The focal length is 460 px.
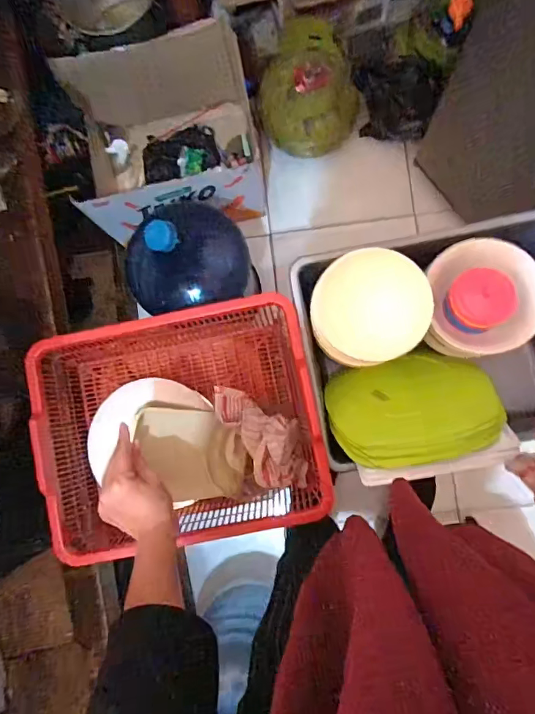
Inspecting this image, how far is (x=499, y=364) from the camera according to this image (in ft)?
2.457

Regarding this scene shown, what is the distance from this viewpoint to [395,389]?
648mm

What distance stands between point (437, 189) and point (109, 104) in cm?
93.4

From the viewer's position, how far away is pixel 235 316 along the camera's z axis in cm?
74.8

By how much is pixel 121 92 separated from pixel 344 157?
0.647m

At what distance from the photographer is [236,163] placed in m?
1.324

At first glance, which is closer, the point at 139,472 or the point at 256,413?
the point at 139,472

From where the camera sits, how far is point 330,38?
107.7 cm

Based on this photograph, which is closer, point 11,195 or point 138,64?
point 11,195

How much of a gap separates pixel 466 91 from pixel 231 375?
0.903m

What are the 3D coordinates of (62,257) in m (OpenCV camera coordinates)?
(-0.525, -0.255, 1.186)

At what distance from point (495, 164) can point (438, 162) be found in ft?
0.469

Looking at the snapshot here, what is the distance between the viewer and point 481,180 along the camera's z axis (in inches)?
45.78

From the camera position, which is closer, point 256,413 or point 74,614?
point 256,413

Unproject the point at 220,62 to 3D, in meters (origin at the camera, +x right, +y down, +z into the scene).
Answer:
(-0.133, -0.825, 1.297)

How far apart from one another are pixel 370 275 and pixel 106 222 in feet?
2.570

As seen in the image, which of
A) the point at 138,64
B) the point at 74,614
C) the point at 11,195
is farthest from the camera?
the point at 138,64

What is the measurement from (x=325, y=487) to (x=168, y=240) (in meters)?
0.499

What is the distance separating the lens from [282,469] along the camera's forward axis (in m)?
0.679

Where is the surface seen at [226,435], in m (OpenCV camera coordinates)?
(-0.058, 0.112, 0.661)

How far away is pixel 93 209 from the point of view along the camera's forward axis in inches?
42.86

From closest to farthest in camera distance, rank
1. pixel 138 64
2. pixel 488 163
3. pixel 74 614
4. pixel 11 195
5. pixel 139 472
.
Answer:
pixel 139 472 → pixel 74 614 → pixel 11 195 → pixel 488 163 → pixel 138 64

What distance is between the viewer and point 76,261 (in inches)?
47.68
